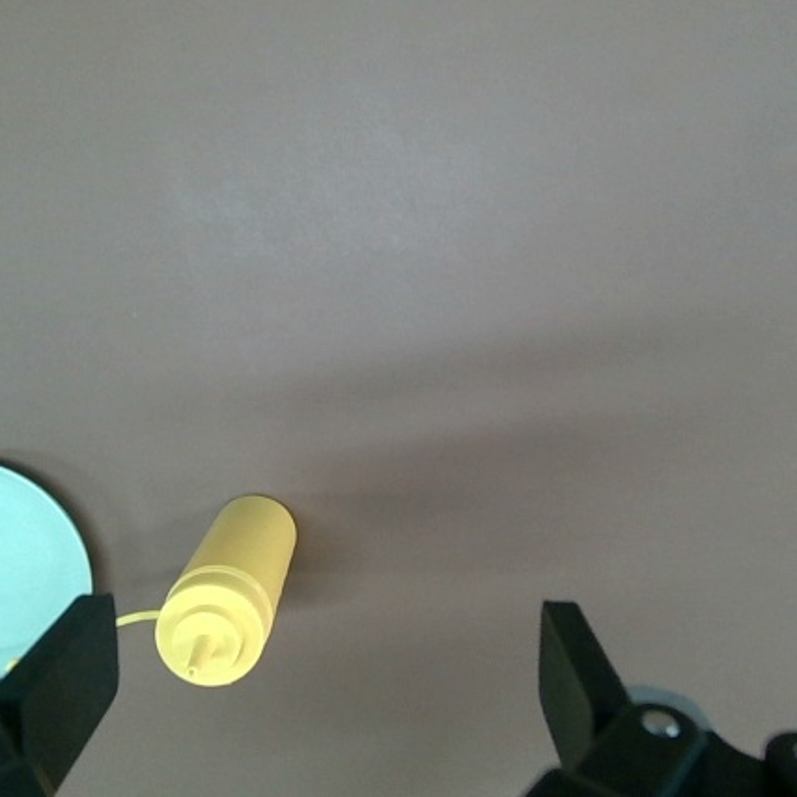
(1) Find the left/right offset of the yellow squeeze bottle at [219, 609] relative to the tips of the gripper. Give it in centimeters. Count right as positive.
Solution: -8.0
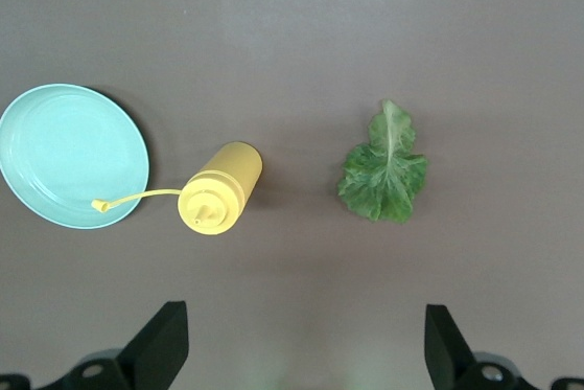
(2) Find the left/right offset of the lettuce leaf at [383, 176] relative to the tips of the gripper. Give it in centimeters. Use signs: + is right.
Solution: +7.8
